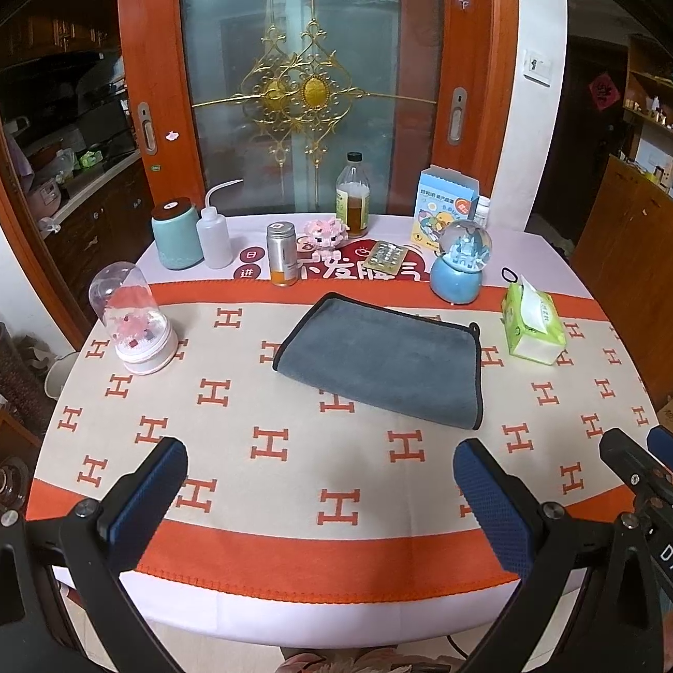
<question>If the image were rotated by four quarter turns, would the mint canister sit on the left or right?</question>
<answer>left</answer>
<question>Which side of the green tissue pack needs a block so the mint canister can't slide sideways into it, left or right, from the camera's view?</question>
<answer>left</answer>
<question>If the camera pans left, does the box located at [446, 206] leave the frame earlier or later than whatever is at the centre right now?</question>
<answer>earlier</answer>
